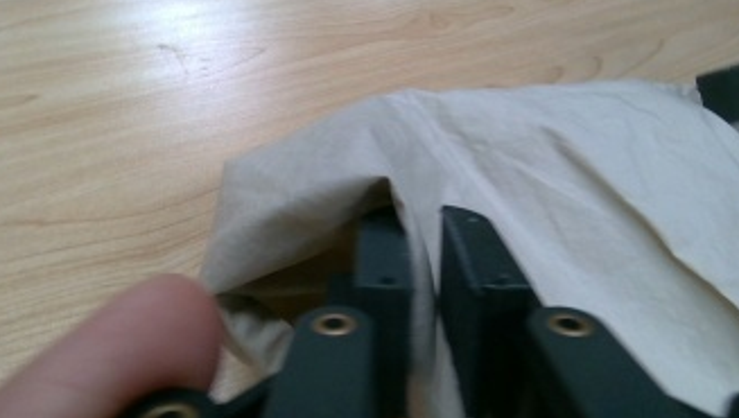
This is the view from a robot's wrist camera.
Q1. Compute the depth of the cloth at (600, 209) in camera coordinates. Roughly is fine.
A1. About 16 centimetres

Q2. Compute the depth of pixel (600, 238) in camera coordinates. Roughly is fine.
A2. About 15 centimetres

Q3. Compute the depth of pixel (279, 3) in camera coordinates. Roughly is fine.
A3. About 26 centimetres

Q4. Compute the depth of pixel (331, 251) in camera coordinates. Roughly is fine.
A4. About 13 centimetres

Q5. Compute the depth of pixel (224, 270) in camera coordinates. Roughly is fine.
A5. About 12 centimetres

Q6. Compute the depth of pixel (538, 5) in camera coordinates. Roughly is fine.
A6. About 31 centimetres

